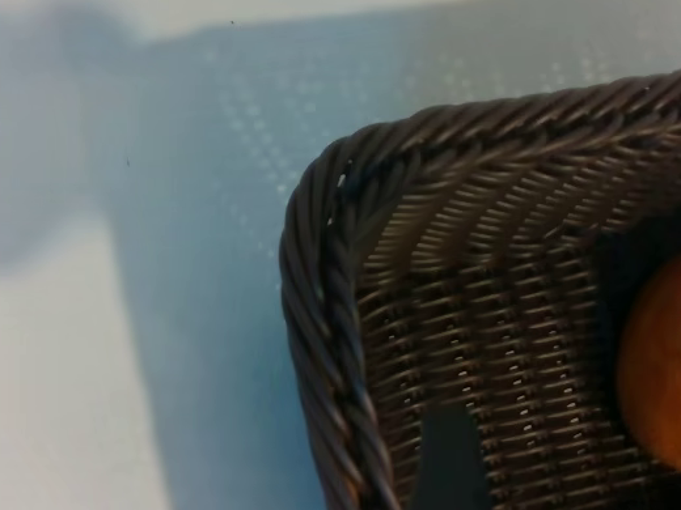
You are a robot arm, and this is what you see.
Query: For this image, determine the depth of the spot at pixel x=139, y=34. I need it in centimetres. A rough figure will do.
Result: 13
Query: Would the spot at pixel x=472, y=67 be farther from the viewpoint than the spot at pixel x=37, y=466? Return a boolean.
Result: True
Query: Which one's nearer, the spot at pixel x=520, y=21 or the spot at pixel x=149, y=341?
Result: spot at pixel x=149, y=341
Query: Work out how far the spot at pixel x=599, y=408 is from the camera's viewpoint. I need it in centimetres. A rough figure will do.
Result: 15
Query: Calculate the distance from the spot at pixel x=139, y=34 to the spot at pixel x=599, y=408. I need it in centimetres. A rough figure will do.
Result: 12
Query: How far away does the spot at pixel x=540, y=424 sit from the point where this was shot? I need it in centimetres. A rough figure will do.
Result: 15
